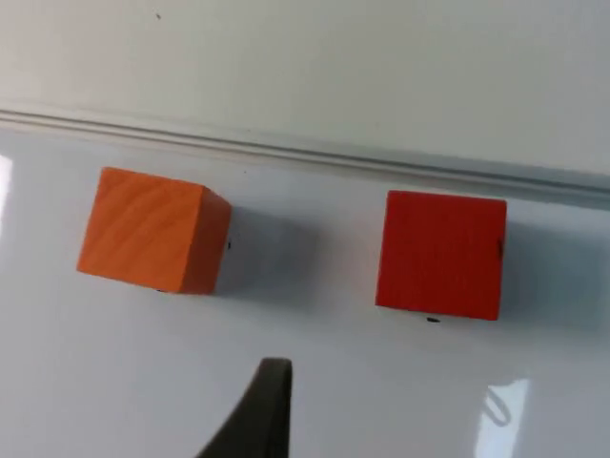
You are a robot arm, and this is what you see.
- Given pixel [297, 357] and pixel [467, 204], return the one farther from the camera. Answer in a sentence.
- Of pixel [297, 357] and pixel [467, 204], the one farther from the camera is pixel [297, 357].
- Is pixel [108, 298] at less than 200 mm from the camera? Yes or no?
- No
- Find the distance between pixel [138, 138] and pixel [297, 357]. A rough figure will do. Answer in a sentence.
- In the real scene, pixel [138, 138] and pixel [297, 357] are separated by 144 mm, point to point.
